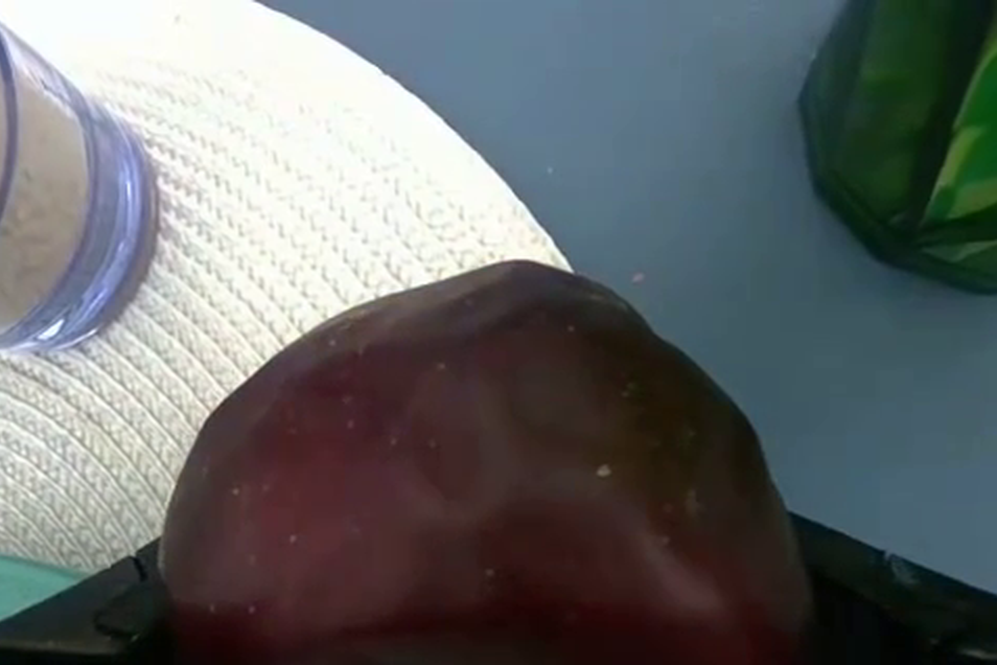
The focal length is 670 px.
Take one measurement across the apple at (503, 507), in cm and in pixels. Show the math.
Actual size ~ 6.2 cm
Endpoints: (170, 507), (782, 507)
Apparent size = 782 - 170 = 612 px
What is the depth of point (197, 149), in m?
0.15
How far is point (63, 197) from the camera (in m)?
0.12
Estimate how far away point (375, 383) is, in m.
0.06
